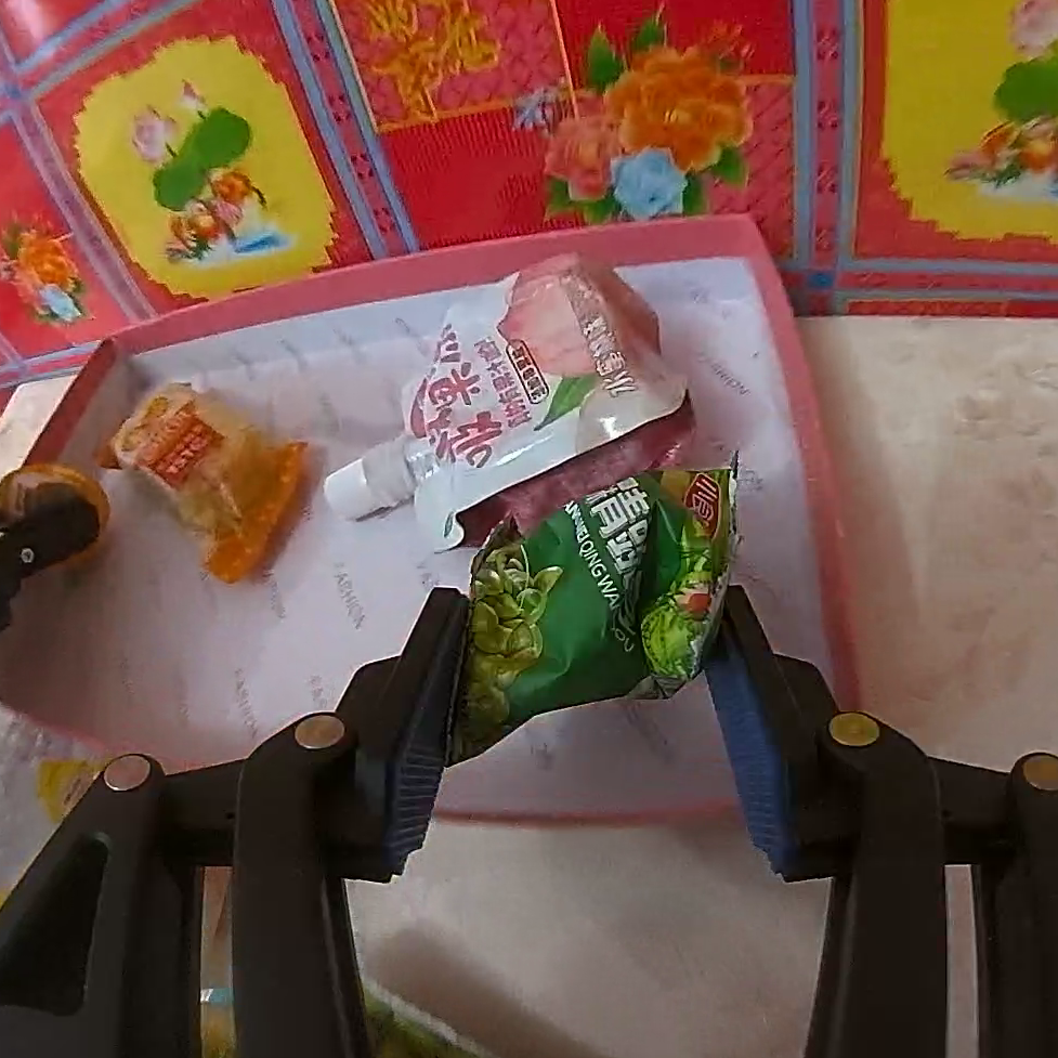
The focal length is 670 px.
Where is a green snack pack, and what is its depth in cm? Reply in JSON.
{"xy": [592, 606], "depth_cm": 9.9}
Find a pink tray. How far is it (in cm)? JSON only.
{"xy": [130, 651], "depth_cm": 16.5}
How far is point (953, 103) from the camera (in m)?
0.155
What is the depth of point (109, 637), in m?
0.170
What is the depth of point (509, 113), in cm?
18.1
